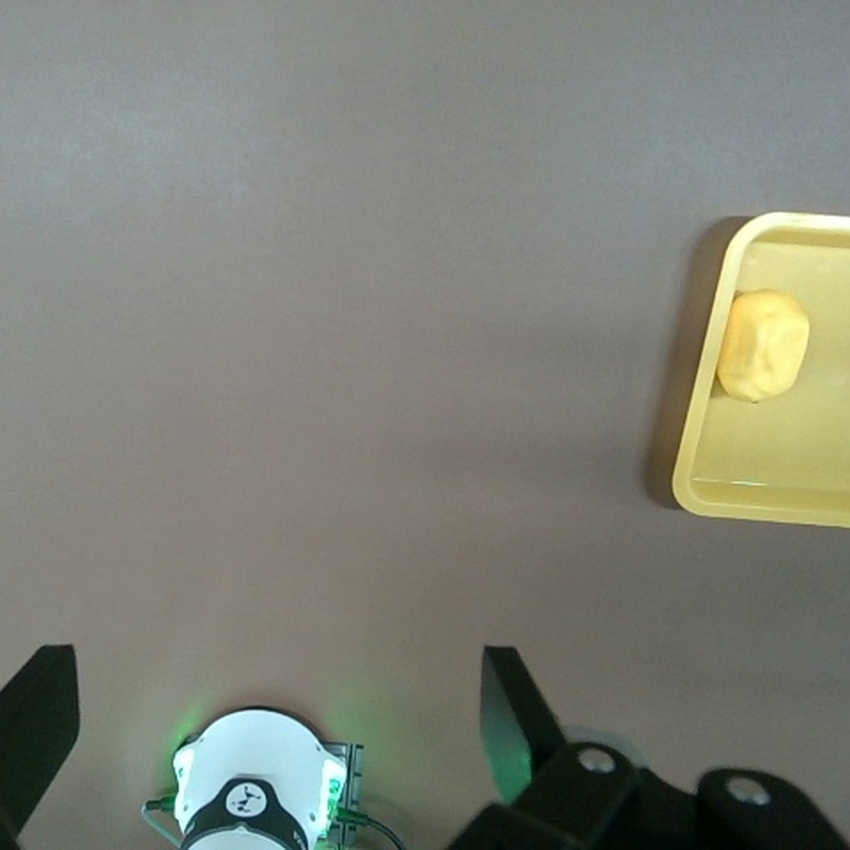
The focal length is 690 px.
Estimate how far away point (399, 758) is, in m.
0.73
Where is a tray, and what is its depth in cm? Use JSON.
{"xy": [815, 487], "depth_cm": 61.9}
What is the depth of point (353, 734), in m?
0.73
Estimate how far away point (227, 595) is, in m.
0.69
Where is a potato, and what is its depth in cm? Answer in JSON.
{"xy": [762, 346], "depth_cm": 54.6}
